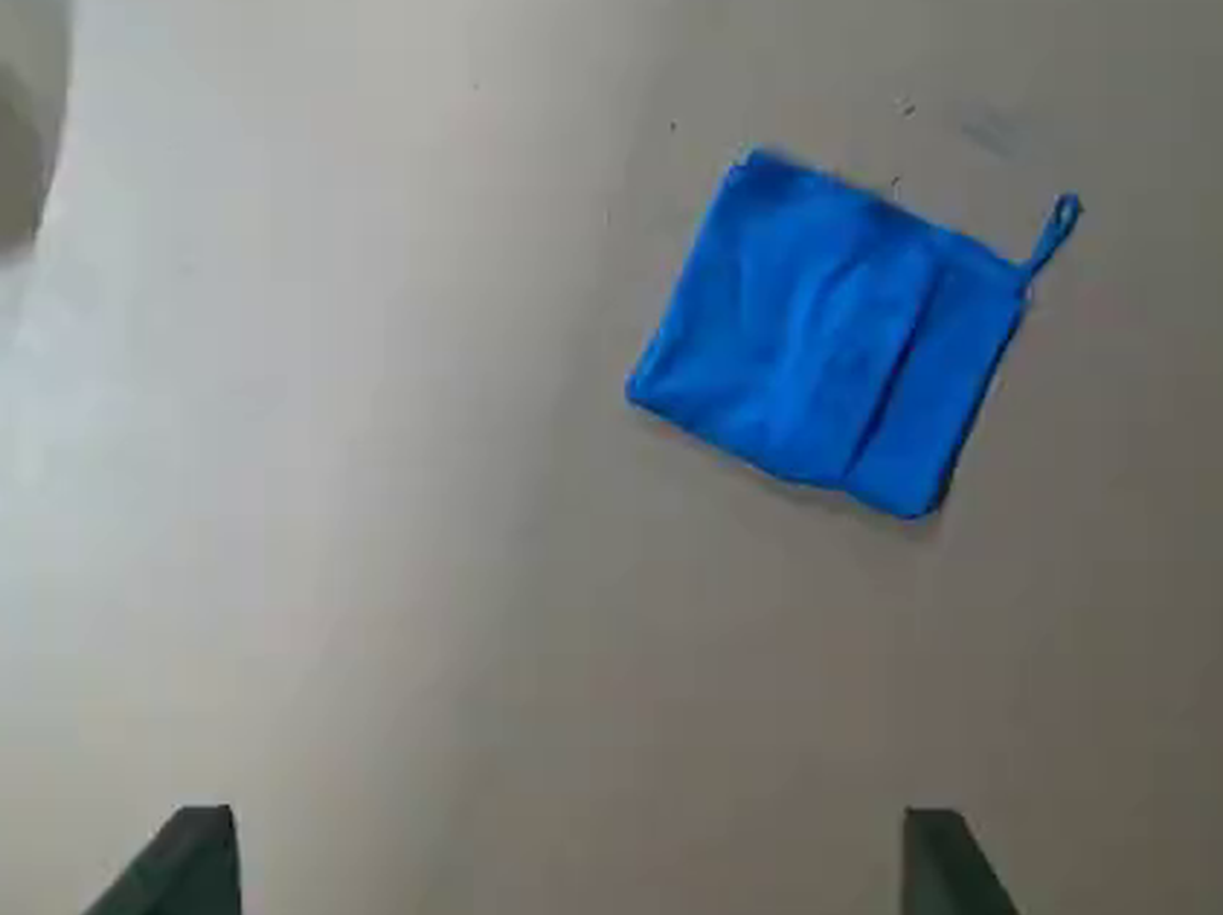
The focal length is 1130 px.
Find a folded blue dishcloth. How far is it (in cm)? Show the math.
Pixel: (832, 338)
Edge pixels: (700, 229), (996, 371)
Size in pixels = sqrt((996 - 700)^2 + (371 - 229)^2) = 328 px
Physical size: about 17.2 cm
Distance = focal length * physical size / size in pixels = 1130 * 17.2 / 328 = 59.3 cm
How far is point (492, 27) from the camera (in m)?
0.58
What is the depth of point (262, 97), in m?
0.58
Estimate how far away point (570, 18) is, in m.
0.57
